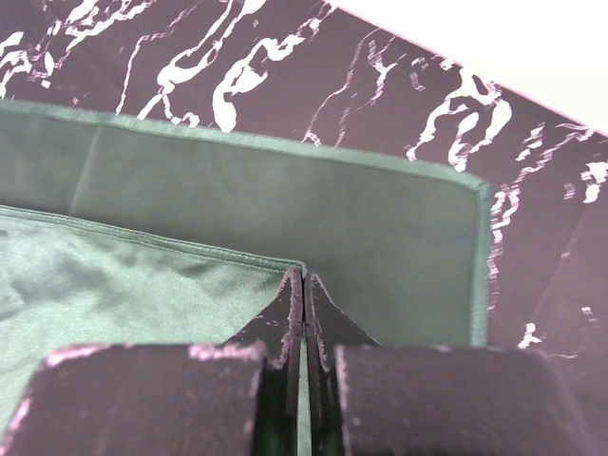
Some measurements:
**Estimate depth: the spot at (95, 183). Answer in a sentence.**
It's about 223 mm away.

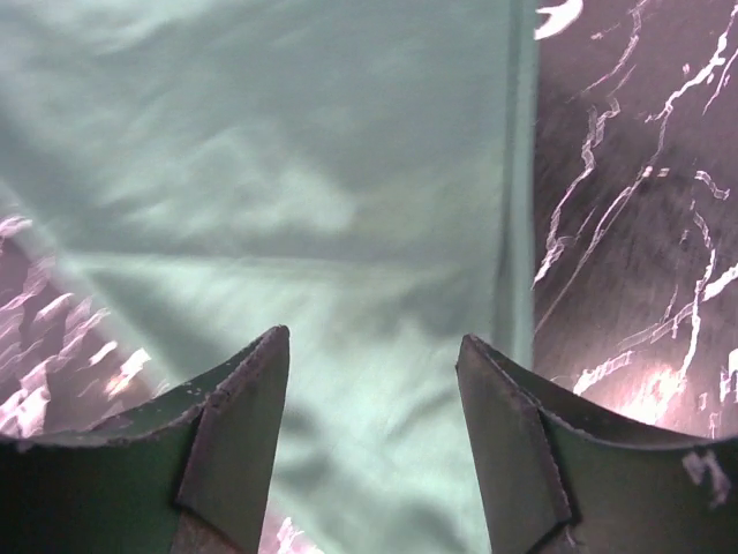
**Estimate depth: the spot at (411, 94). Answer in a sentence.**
It's about 181 mm away.

